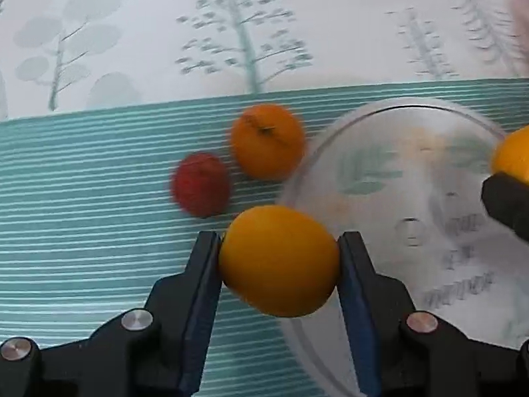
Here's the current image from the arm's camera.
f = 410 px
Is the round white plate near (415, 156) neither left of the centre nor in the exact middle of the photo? yes
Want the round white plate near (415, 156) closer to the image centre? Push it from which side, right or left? right
